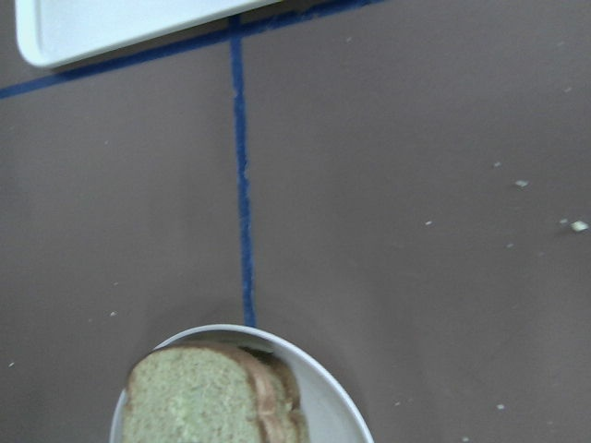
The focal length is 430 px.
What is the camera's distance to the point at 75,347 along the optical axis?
1.190 ft

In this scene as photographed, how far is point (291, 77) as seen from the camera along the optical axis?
0.301 m

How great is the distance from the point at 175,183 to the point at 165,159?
0.070 ft

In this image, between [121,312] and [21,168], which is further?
[21,168]

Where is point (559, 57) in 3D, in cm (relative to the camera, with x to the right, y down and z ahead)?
(15.3, -9.5, 24.8)

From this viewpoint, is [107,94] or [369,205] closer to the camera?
[369,205]

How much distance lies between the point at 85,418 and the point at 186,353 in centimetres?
19.0

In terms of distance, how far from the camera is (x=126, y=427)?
253mm

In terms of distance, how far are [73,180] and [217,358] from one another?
22.6cm

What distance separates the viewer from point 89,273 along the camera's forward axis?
0.359 meters

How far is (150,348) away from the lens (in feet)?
1.108

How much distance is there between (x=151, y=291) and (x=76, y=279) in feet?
0.255

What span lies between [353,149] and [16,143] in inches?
12.28

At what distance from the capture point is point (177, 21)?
1.053 ft

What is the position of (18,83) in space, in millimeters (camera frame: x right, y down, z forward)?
(-254, -125, 388)

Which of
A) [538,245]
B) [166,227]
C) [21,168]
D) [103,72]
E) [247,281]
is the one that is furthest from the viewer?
[21,168]

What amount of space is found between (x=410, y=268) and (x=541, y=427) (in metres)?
0.118

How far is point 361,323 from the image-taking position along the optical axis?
283 millimetres

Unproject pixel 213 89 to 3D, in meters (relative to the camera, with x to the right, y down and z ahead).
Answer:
(-0.062, -0.099, 0.322)

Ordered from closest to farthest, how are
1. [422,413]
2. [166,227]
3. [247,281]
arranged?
[422,413], [247,281], [166,227]

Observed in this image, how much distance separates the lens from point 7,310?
39.0 cm

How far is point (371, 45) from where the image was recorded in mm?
283

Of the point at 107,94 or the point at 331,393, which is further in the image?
the point at 107,94
